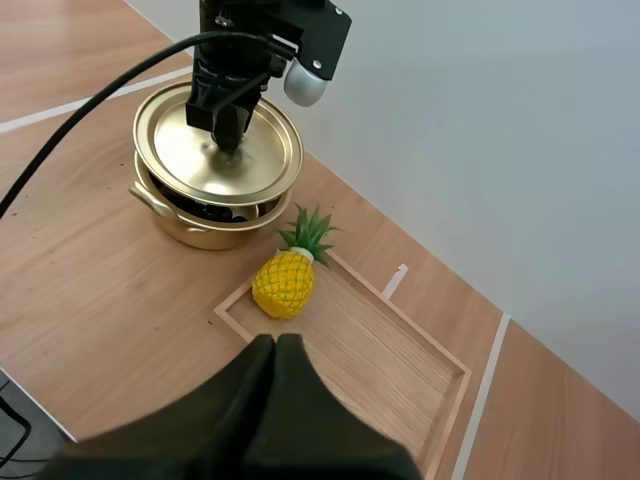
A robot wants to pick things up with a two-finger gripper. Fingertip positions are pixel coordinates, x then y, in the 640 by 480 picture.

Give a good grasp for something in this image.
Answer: [[264, 253], [316, 302]]

